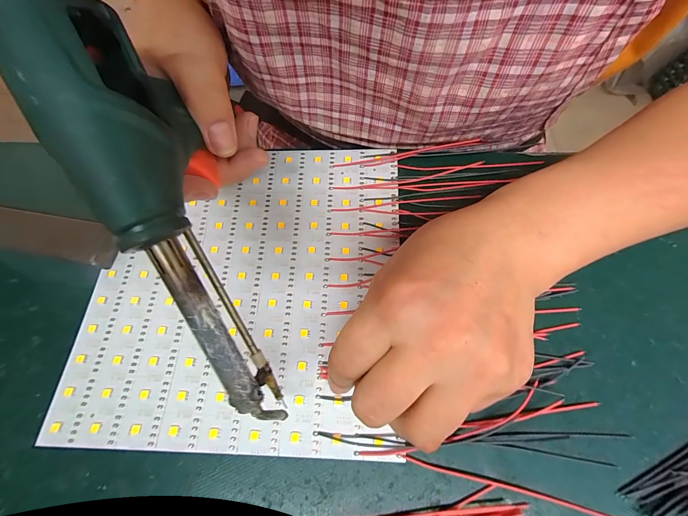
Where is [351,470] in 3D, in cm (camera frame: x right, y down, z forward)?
(0.4, 11.8, 17.2)

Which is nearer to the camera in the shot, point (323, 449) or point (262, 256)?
point (323, 449)

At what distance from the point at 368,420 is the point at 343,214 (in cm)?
14.2

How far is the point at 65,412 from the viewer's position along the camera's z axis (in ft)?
0.608

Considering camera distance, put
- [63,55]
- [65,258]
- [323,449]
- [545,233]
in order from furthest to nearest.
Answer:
[65,258], [323,449], [545,233], [63,55]

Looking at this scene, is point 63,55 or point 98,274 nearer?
point 63,55

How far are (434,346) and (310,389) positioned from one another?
101 mm

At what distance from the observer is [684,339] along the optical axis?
0.614 ft

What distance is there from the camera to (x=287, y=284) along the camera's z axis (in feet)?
0.697

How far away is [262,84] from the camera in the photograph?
19.8 centimetres

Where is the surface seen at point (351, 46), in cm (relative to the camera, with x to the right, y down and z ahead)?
(0.4, -11.4, 16.7)

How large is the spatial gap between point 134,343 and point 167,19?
0.189 meters

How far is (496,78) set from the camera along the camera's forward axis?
0.545 ft

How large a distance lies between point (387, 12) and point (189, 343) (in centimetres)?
21.7

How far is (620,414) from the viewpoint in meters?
0.176

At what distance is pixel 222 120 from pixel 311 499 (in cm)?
20.6

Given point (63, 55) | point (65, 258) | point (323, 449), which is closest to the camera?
point (63, 55)

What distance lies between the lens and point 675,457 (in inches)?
6.54

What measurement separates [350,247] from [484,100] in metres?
0.120

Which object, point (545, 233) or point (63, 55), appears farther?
point (545, 233)

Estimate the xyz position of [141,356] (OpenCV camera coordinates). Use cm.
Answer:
(-13.0, 6.3, 19.8)

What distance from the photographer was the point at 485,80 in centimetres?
16.9

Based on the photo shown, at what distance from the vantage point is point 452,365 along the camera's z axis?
0.383 ft
